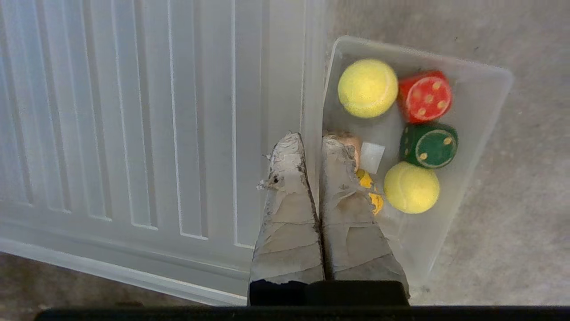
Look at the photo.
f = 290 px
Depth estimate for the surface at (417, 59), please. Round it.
0.30 m
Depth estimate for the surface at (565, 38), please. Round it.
0.33 m
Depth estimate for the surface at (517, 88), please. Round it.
0.35 m
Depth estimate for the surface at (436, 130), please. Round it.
0.32 m
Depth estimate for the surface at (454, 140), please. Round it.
0.33 m
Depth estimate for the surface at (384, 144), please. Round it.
0.39 m
